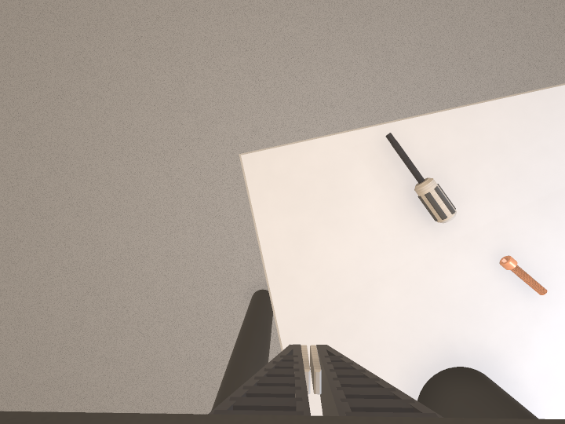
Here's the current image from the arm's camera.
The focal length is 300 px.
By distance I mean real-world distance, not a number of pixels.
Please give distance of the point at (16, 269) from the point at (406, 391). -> 144.3 centimeters.
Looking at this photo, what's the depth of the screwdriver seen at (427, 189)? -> 28.2 centimeters.
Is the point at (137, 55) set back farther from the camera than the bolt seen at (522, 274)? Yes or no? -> Yes.
